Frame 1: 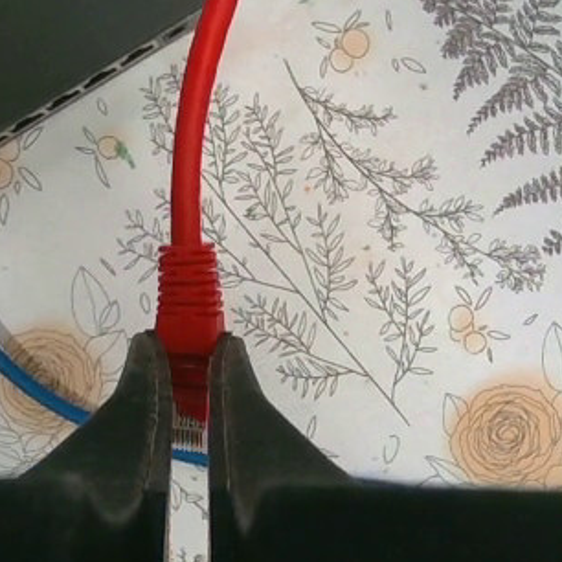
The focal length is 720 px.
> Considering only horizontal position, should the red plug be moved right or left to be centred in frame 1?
right
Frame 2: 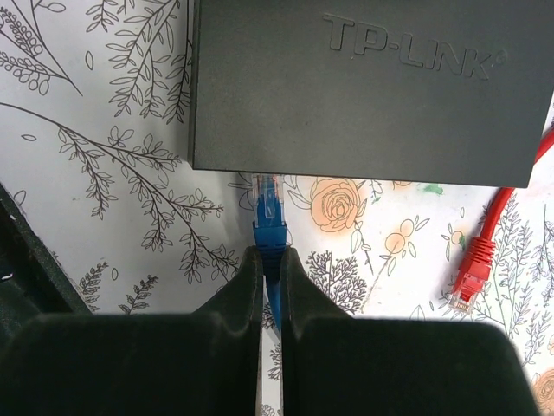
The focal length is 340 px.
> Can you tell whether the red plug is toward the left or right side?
right
